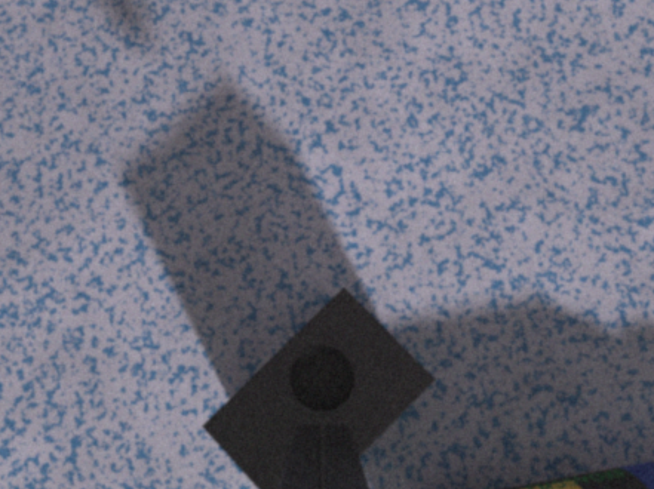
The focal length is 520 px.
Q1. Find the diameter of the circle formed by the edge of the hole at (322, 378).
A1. 2 centimetres

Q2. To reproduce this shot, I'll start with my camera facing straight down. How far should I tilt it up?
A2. 10 degrees

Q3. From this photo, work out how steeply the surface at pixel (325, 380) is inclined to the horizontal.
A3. 0 degrees

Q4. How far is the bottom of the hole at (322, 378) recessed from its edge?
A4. 1 centimetre

